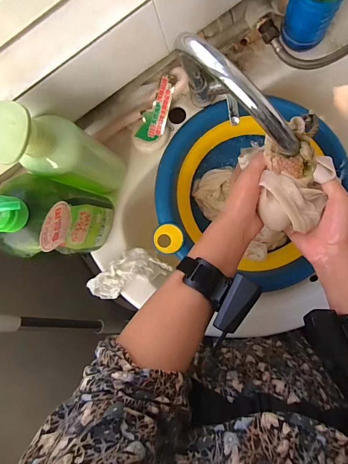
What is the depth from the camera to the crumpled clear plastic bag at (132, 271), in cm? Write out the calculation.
Opposite edges: (88, 289), (158, 258)
Physical size across the view ≈ 13.0 cm
Size in the image = √((158 − 88)² + (289 − 258)²) = 77 px
Focal length ≈ 320 px
Distance = focal length × physical size ÷ size in the image = 320 × 13.0 ÷ 77 = 54.0 cm
